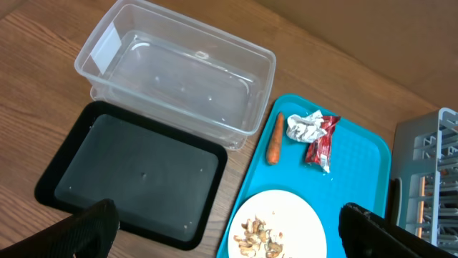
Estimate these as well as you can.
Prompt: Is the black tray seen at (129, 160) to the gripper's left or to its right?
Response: left

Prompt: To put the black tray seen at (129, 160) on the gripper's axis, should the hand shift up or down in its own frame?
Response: down

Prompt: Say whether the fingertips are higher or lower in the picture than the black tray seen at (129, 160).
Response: lower

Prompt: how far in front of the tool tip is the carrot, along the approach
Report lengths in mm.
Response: 365 mm

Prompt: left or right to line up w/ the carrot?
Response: right

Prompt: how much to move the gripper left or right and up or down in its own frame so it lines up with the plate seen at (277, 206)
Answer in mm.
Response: right by 92 mm, then down by 262 mm

